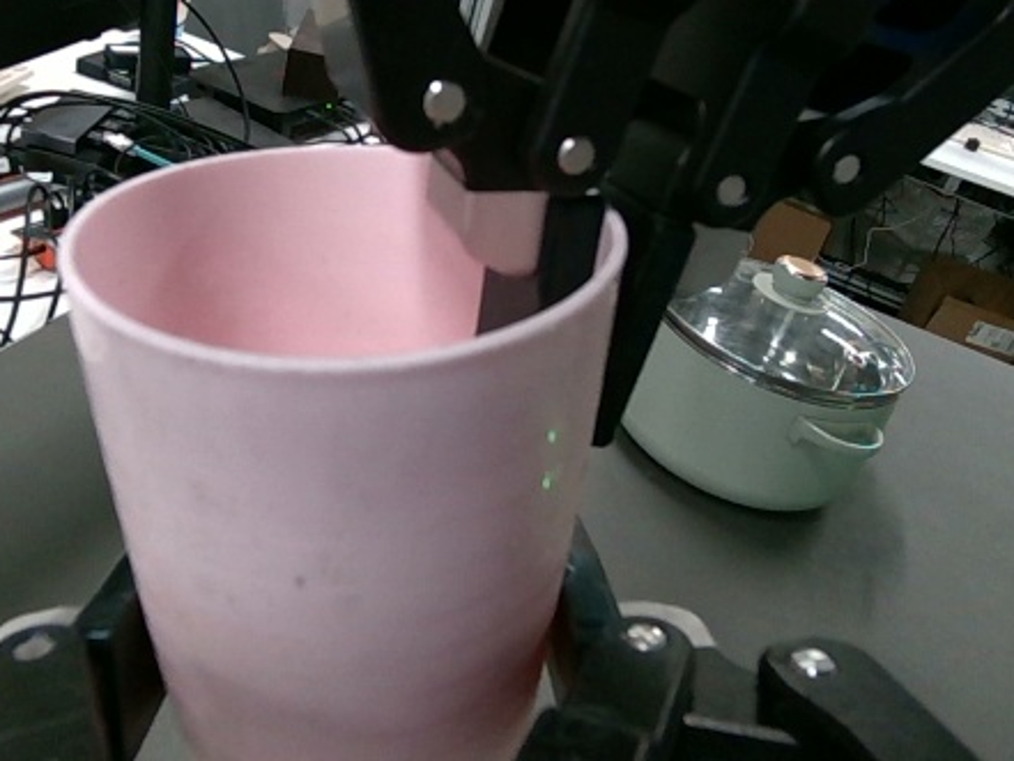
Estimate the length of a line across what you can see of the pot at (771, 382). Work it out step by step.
Real span ≈ 21.2 cm
Opposite edges: (721, 495), (824, 272)
Apparent span = sqrt((824 - 721)^2 + (495 - 272)^2) = 246 px
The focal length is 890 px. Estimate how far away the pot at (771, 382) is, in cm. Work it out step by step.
Distance from the camera = focal length * real span / apparent span = 890 * 21.2 / 246 = 76.7 cm
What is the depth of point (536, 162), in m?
0.11
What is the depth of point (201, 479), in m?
0.08
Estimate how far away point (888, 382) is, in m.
0.73
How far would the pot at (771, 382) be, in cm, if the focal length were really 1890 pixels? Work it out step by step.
Distance from the camera = focal length * real span / apparent span = 1890 * 21.2 / 246 = 162.9 cm
